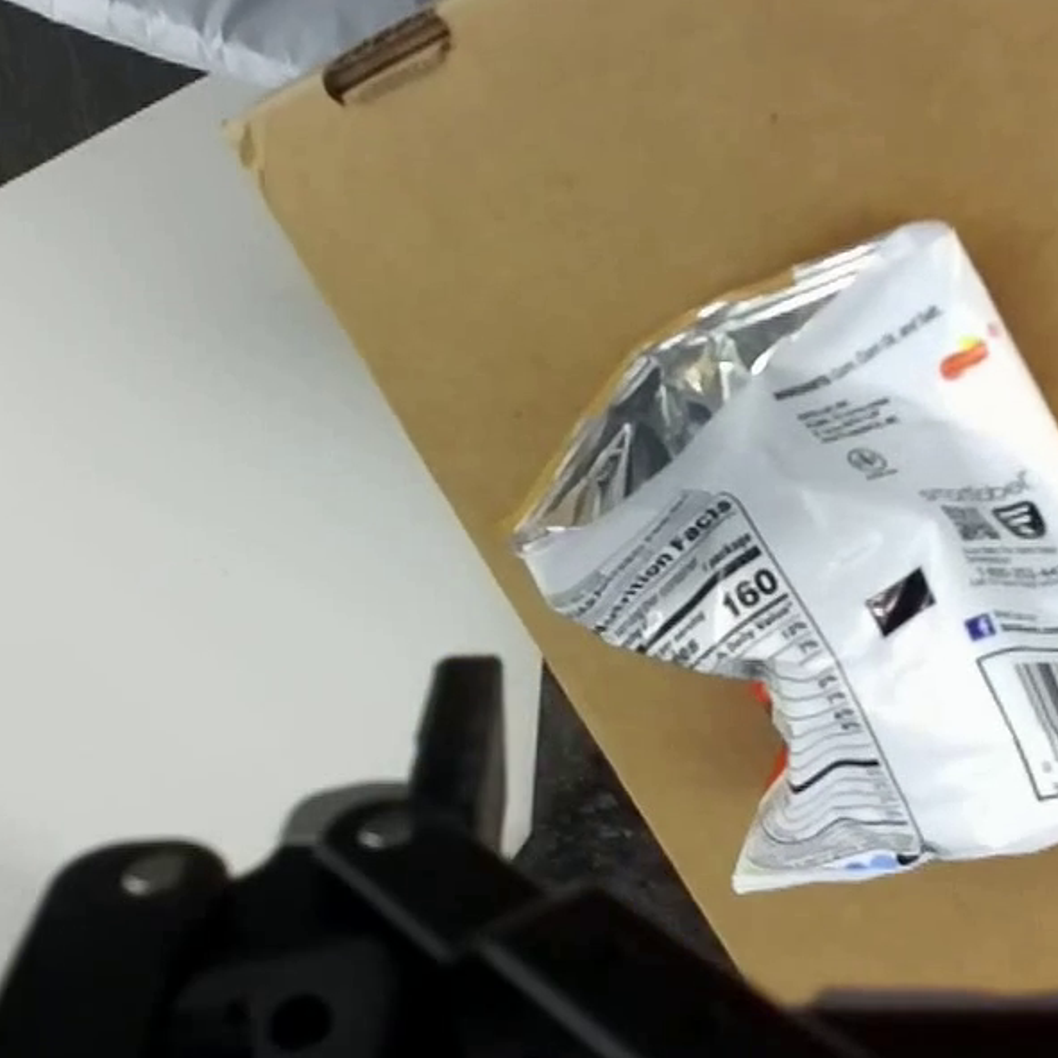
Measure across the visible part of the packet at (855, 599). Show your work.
Real span ≈ 13.7 cm
Endpoints: (691, 316), (1002, 854)
Span in the image = sqrt((1002 - 691)^2 + (854 - 316)^2) = 621 px
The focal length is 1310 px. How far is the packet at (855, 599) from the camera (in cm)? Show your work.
Depth = focal length * real span / span in the image = 1310 * 13.7 / 621 = 28.9 cm
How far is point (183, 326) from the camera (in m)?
0.859
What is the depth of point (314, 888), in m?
0.112
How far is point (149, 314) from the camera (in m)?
0.868
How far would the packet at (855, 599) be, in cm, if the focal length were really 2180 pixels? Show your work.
Depth = focal length * real span / span in the image = 2180 * 13.7 / 621 = 48.1 cm
